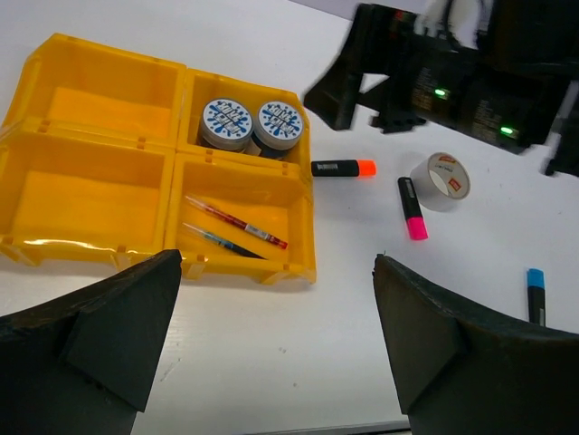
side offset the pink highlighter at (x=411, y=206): right 0.191 metres
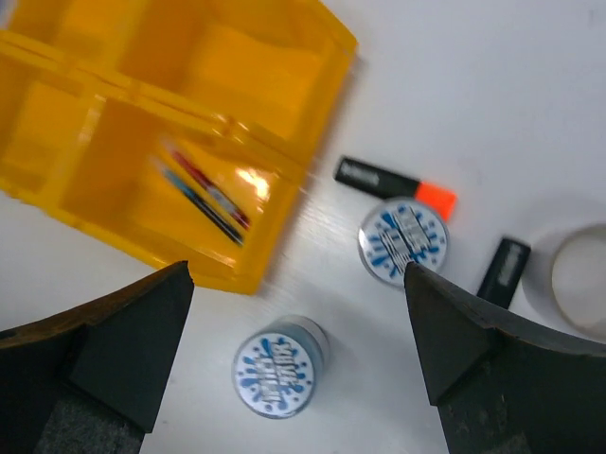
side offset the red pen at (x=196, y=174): left 0.107 metres
